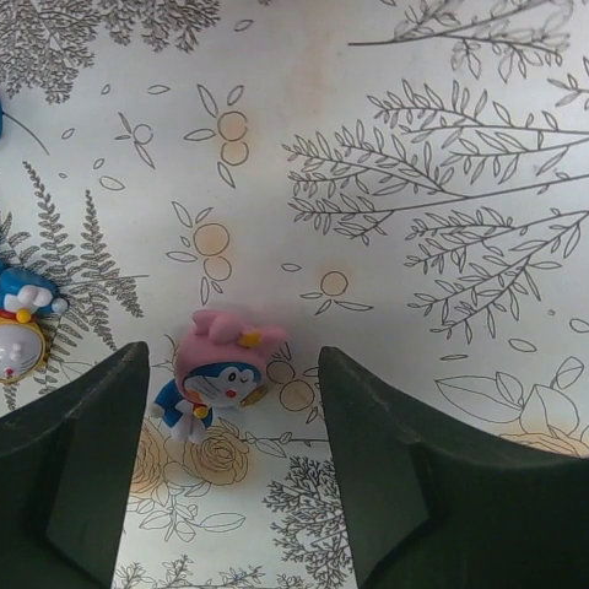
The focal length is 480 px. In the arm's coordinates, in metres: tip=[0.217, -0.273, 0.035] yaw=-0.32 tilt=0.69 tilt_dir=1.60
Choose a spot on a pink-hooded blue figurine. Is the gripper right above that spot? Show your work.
Pink-hooded blue figurine: pixel (216, 376)
Going straight down, the gripper lands at: (232, 357)
Gap right in the picture: about -0.002 m
Gap up in the picture: about -0.003 m
Picture right, in the arm's axes = (cos(yaw), sin(yaw)) = (cos(-0.32), sin(-0.32)) = (0.949, -0.315)
Picture up, in the arm's axes = (-sin(yaw), cos(yaw)) = (0.315, 0.949)
Move = gap right * picture right + gap up * picture up = -0.002 * (0.949, -0.315) + (-0.003) * (0.315, 0.949) = (-0.003, -0.002) m
Target = tip + move = (0.217, -0.273) + (-0.003, -0.002) = (0.214, -0.275) m
Length of the move = sqrt((-0.003)^2 + (-0.002)^2) = 0.004 m
Lined up (within 0.02 m)? 0.004 < 0.02, so yes
